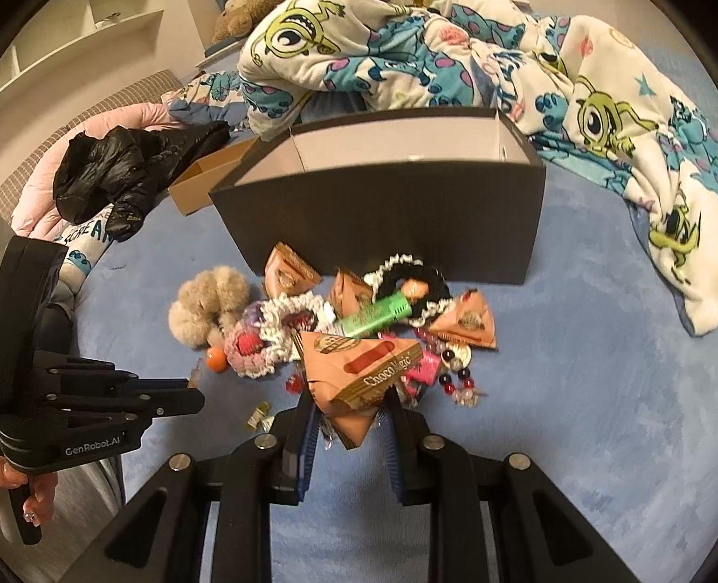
The camera is separated from the surface at column 196, row 267 by 15.2 inches.
The distance from the surface at column 263, row 71 to the surface at column 480, row 251 is 23.9 inches.
Between the surface at column 480, row 251 and the surface at column 263, row 71, the one that comes first in depth is the surface at column 480, row 251.
